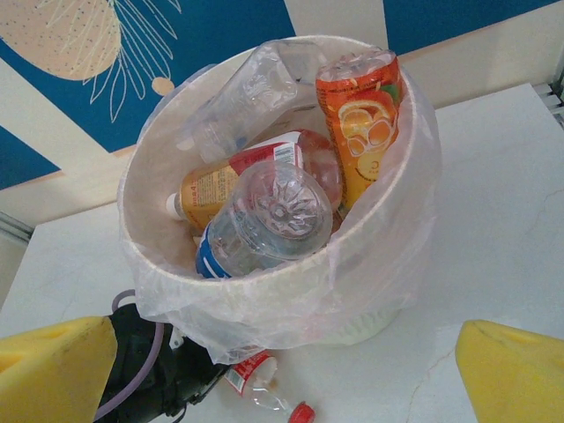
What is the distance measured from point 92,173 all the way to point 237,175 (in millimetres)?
563

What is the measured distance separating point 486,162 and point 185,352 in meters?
0.500

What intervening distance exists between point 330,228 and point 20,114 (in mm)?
633

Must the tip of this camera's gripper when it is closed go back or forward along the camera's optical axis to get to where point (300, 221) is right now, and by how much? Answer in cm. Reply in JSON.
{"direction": "forward", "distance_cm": 12.3}

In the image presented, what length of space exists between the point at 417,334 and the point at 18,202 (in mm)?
880

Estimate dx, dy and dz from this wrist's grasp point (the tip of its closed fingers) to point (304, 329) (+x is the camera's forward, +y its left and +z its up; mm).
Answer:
(156, -16, -51)

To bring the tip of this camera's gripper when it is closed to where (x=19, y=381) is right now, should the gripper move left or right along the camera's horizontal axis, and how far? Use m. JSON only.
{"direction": "left", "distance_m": 0.049}

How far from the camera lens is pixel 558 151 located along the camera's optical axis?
0.493 meters

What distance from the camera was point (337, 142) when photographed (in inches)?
11.19

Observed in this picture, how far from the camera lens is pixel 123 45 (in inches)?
19.60

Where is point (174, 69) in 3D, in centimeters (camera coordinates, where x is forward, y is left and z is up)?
(53.3, 16.4, 22.0)

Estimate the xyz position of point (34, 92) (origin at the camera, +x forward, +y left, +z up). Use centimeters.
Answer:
(55.7, 39.9, 19.3)

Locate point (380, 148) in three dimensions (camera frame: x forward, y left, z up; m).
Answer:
(0.273, -0.079, 0.050)

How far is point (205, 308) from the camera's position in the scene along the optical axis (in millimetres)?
235

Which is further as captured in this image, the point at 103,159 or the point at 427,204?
the point at 103,159

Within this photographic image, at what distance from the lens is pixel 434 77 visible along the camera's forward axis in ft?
1.846

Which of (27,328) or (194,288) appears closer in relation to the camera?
(194,288)

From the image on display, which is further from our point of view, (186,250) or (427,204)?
(186,250)

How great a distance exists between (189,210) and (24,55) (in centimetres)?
41.4

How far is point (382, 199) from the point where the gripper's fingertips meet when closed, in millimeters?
138

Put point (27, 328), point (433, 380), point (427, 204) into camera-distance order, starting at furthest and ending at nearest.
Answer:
point (27, 328)
point (433, 380)
point (427, 204)

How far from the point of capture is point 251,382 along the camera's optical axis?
1.424 feet

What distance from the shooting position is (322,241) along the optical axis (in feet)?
0.701

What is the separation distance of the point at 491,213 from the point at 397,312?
193 millimetres

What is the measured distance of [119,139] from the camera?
650mm

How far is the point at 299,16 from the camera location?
0.474 m

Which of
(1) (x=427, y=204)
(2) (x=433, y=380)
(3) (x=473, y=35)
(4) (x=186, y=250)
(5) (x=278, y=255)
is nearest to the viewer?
(5) (x=278, y=255)
